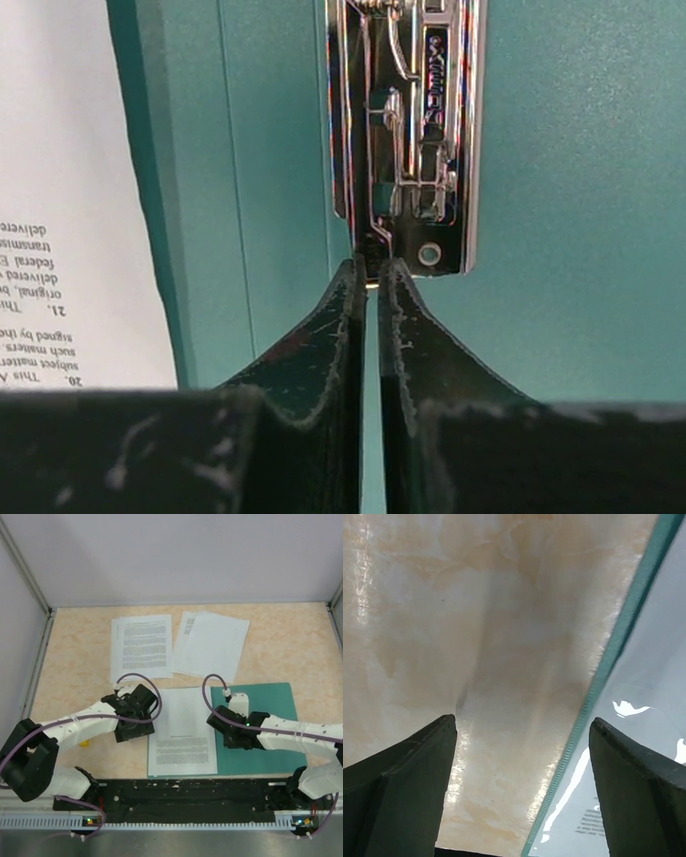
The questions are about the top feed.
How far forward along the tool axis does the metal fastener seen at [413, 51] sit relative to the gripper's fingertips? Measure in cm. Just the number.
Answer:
2.5
